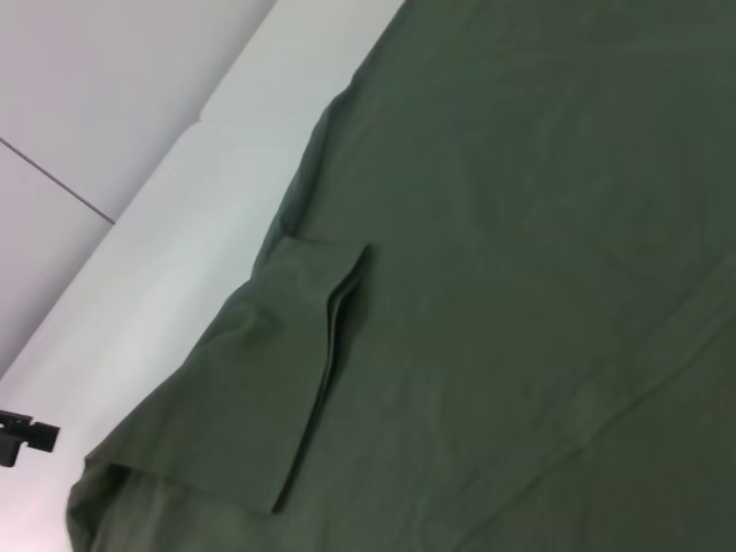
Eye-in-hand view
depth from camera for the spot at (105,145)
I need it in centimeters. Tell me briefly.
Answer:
The depth is 84.6 cm.
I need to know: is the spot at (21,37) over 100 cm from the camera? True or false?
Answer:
False
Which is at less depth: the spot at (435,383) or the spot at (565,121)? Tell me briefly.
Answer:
The spot at (435,383) is the nearer one.
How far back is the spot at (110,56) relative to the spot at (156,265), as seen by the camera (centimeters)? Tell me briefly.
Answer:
The gap is 14.5 cm.
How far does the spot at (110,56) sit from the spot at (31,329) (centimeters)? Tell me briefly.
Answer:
Just about 33.5 cm.
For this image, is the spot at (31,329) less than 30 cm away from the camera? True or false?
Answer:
False
